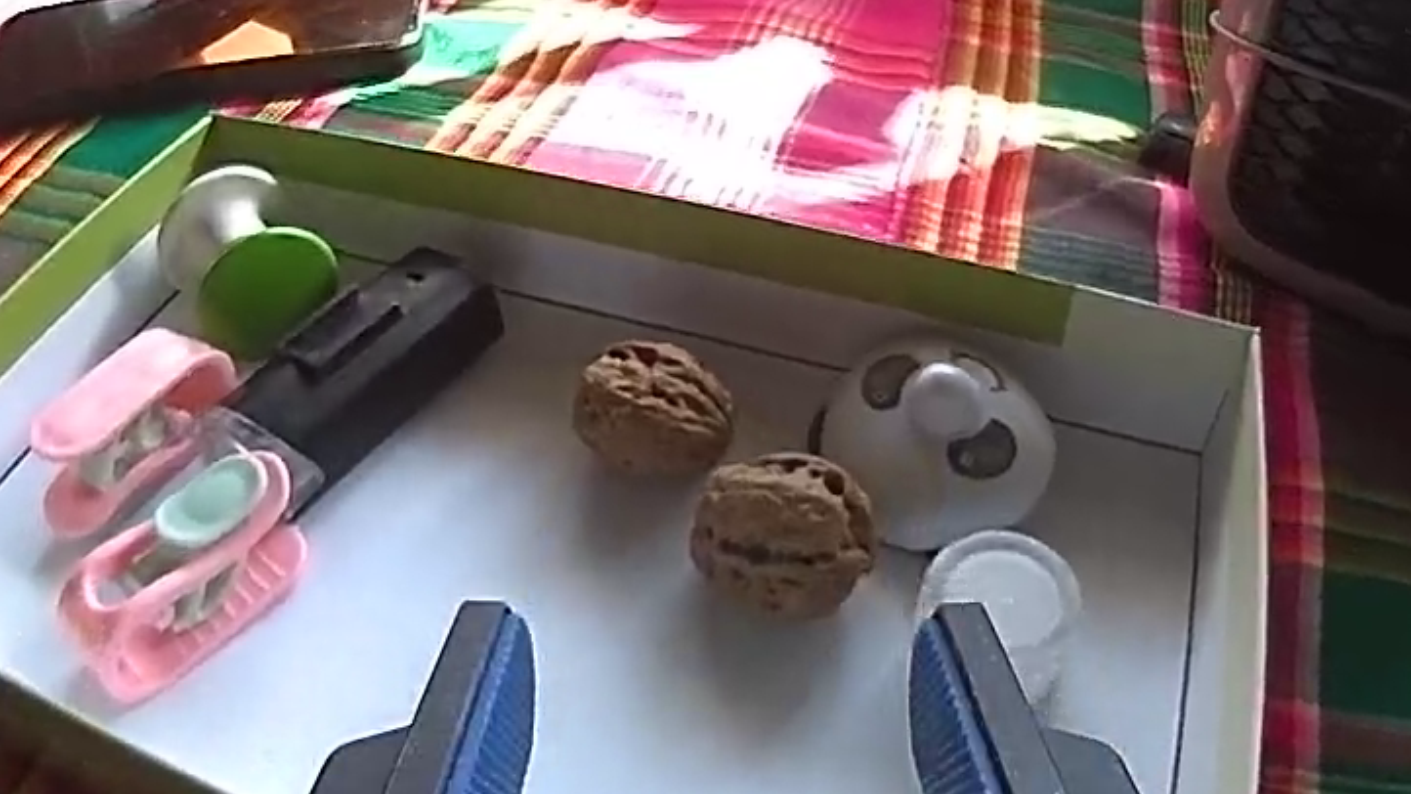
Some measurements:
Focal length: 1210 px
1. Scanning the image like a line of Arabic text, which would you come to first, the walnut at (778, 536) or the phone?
the walnut
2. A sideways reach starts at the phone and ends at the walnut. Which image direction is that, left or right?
right
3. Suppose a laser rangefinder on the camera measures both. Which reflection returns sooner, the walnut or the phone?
the walnut
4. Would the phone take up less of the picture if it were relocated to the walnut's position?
no
